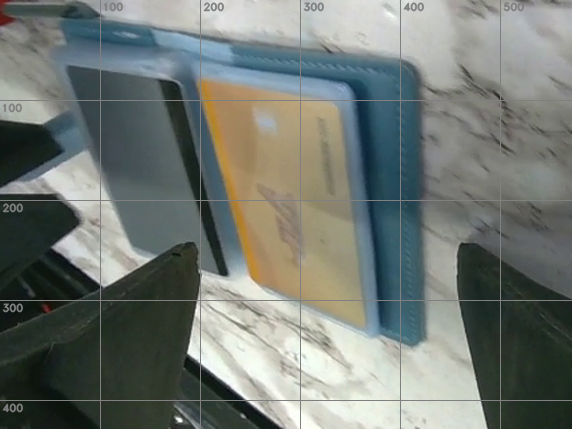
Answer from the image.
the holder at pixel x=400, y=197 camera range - 0.152 m
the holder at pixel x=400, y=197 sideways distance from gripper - Right: 0.021 m
